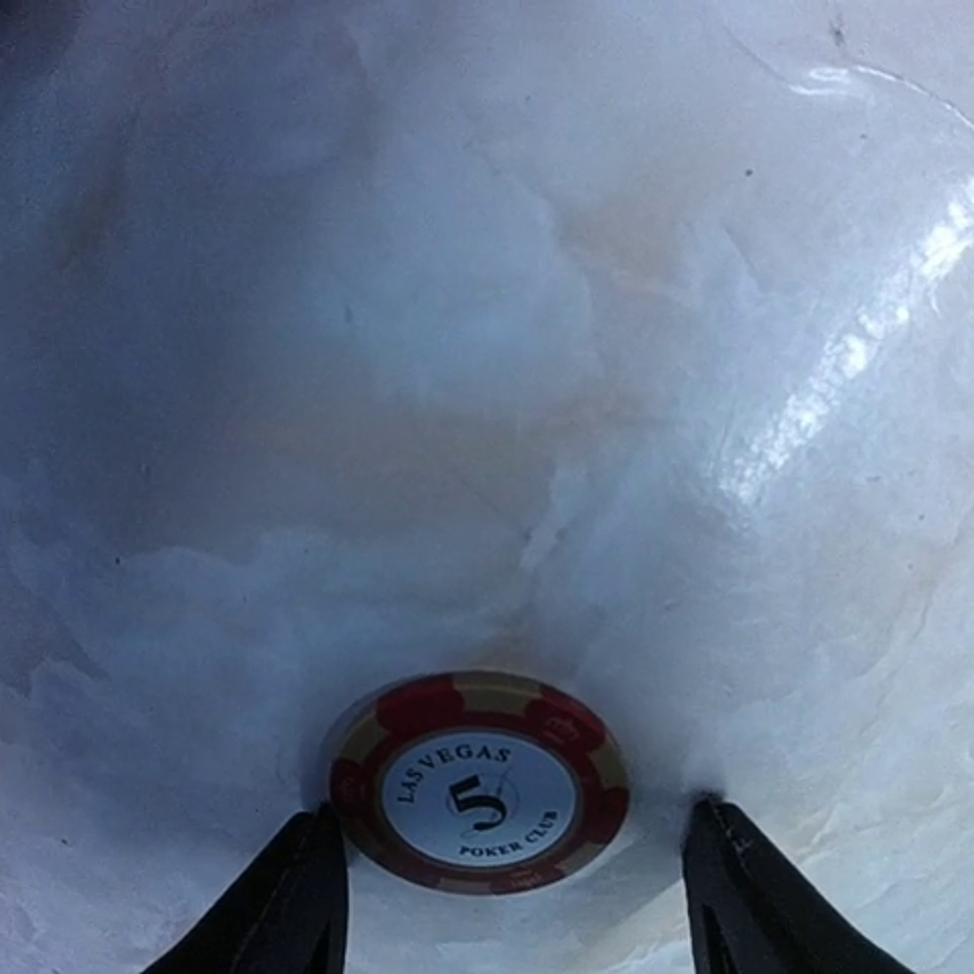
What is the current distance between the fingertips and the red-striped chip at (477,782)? 0.015 metres.
